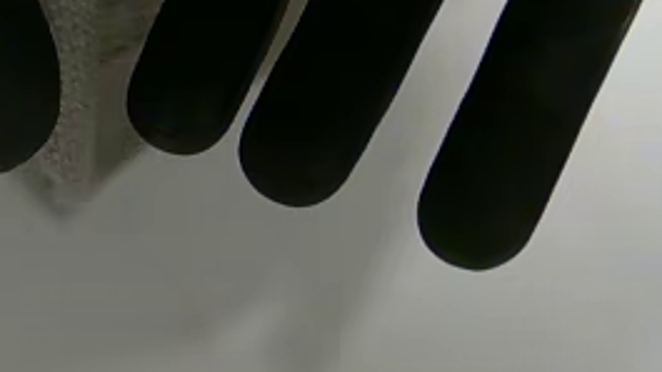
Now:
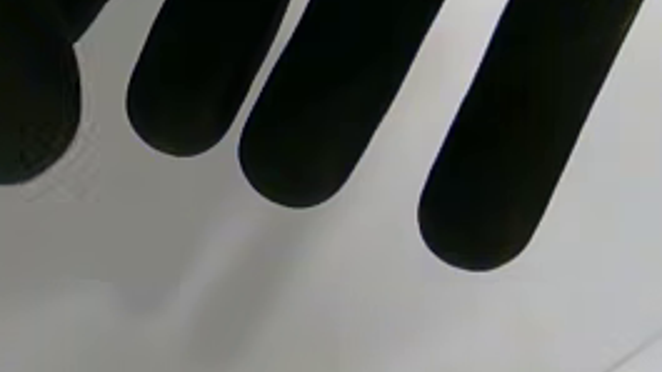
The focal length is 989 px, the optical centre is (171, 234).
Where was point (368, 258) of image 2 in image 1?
out of view
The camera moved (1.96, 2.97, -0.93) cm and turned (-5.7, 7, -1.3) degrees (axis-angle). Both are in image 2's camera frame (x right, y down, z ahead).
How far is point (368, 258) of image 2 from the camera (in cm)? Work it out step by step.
Same point in image 1: out of view, so can't triangulate
Depth by eye ≈ 22.6 cm
